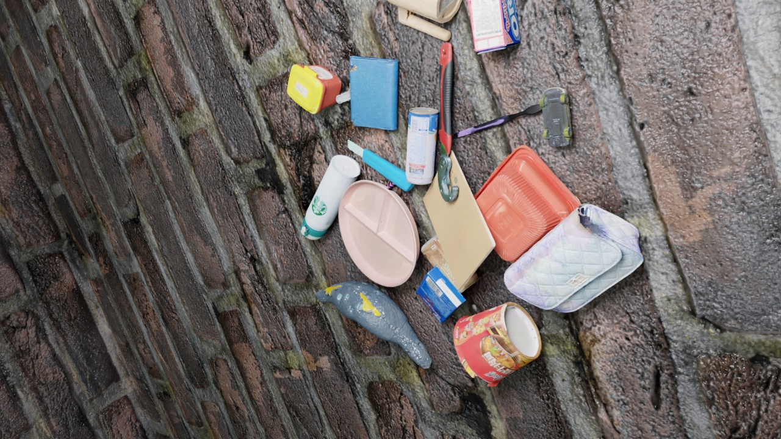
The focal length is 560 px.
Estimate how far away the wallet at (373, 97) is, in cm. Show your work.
Opposite edges: (374, 58), (372, 128)
Real span across the line of sight ≈ 13.5 cm
Span in pixels = sqrt((374 - 372)^2 + (128 - 58)^2) = 70 px
Depth = focal length * real span / span in pixels = 560 * 13.5 / 70 = 108.0 cm
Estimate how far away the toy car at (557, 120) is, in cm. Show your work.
Opposite edges: (553, 87), (558, 146)
Real span across the line of sight ≈ 9.2 cm
Span in pixels = sqrt((558 - 553)^2 + (146 - 87)^2) = 59 px
Depth = focal length * real span / span in pixels = 560 * 9.2 / 59 = 87.3 cm
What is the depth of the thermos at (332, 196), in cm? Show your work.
Opposite edges: (350, 157), (309, 239)
Real span across the line of sight ≈ 20.4 cm
Span in pixels = sqrt((350 - 309)^2 + (239 - 157)^2) = 92 px
Depth = focal length * real span / span in pixels = 560 * 20.4 / 92 = 124.2 cm
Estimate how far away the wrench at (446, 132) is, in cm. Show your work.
Opposite edges: (441, 45), (448, 202)
Real span across the line of sight ≈ 27.4 cm
Span in pixels = sqrt((448 - 441)^2 + (202 - 45)^2) = 157 px
Depth = focal length * real span / span in pixels = 560 * 27.4 / 157 = 97.7 cm
